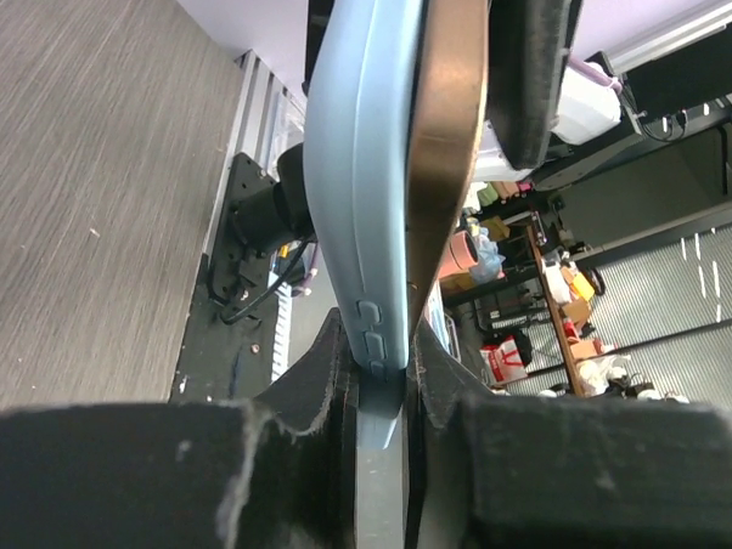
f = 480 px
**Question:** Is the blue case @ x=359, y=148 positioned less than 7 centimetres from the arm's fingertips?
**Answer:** no

